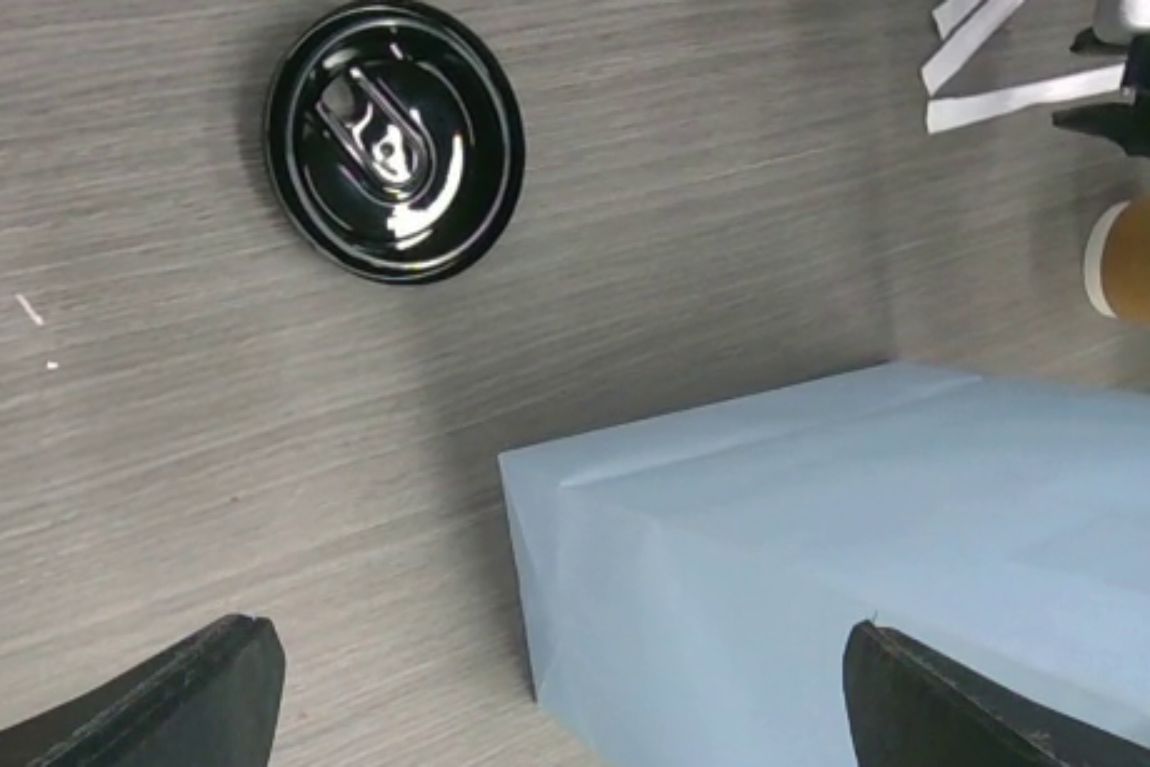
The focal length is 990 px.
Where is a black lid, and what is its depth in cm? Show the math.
Location: (393, 133)
Edges: (395, 1), (395, 281)
Size in the image = 281 - 1 = 280 px
True size: about 8.7 cm
Depth = focal length * true size / size in the image = 990 * 8.7 / 280 = 30.8 cm
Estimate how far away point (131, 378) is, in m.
0.318
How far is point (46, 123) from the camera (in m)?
0.292
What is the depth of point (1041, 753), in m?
0.090
